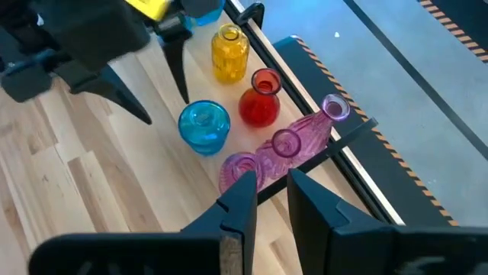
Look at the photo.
Should a hand pushing the yellow vase at (x=229, y=40) toward the gripper rest on its left side, camera's view?
=> yes
If the yellow vase at (x=229, y=40) were pushed sideways until it fit snugly against the pink ribbed vase at (x=313, y=127), which way would it travel in the photo, left or right?
=> right
Suppose a haze effect is added that grows stronger toward the top of the picture; which of the pink ribbed vase at (x=313, y=127) or the yellow vase at (x=229, y=40) looks hazier?
=> the yellow vase
If the photo were flipped upside down, which of the yellow vase at (x=229, y=40) or the pink ribbed vase at (x=313, y=127) would end up nearer the bottom edge?
=> the yellow vase
